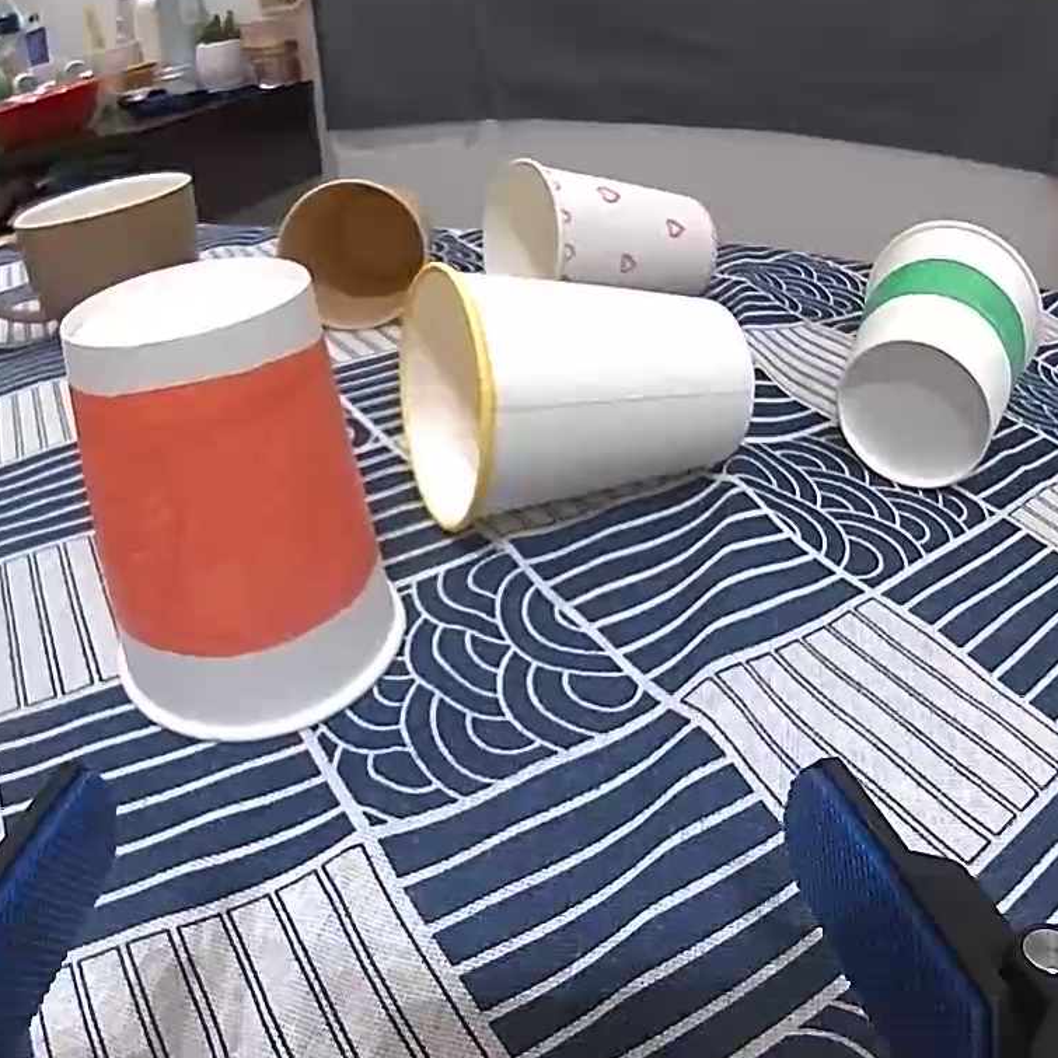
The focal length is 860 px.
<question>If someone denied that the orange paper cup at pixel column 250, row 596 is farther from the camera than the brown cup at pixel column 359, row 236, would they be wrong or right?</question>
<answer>right</answer>
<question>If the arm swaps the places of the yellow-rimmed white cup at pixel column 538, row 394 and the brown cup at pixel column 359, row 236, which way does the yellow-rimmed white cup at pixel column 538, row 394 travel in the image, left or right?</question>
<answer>left</answer>
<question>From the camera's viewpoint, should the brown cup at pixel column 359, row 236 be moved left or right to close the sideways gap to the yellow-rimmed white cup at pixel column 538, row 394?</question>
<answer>right</answer>
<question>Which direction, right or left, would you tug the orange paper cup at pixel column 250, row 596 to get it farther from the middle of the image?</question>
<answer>left</answer>
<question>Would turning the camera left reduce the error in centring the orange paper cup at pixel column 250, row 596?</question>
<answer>yes</answer>
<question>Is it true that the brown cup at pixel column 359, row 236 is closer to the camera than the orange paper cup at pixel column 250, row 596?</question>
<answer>no</answer>
